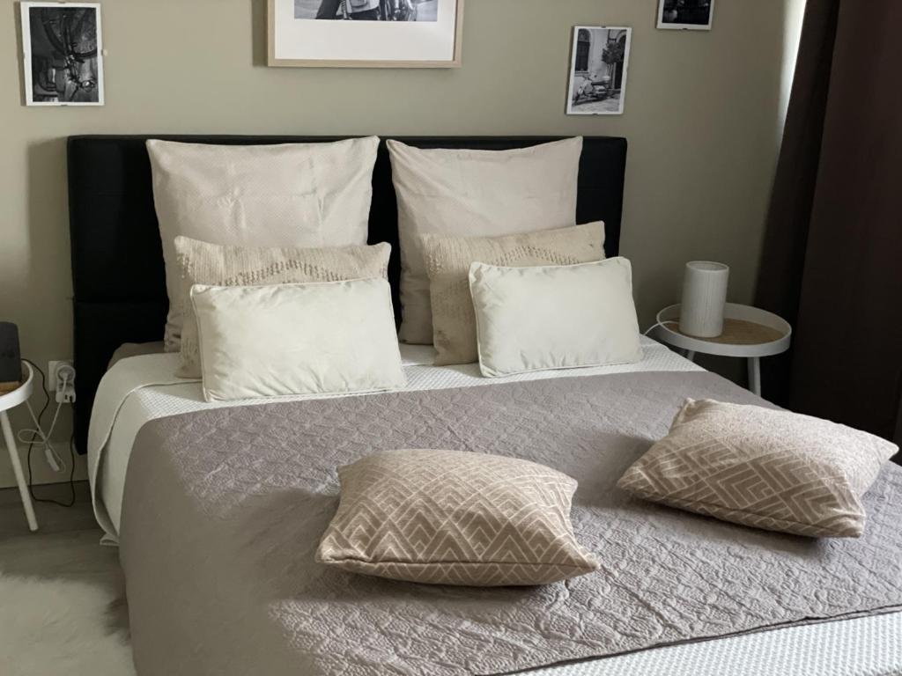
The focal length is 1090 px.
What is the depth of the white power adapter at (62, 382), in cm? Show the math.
Edge pixels: (61, 360), (61, 404)
Real size ≈ 12.0 cm
Apparent size = 404 - 360 = 44 px
Depth = focal length · real size / apparent size = 1090 · 12.0 / 44 = 297.3 cm
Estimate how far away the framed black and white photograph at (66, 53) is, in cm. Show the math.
Edge pixels: (61, 3), (61, 106)
Real size ≈ 26.0 cm
Apparent size = 106 - 3 = 103 px
Depth = focal length · real size / apparent size = 1090 · 26.0 / 103 = 275.1 cm
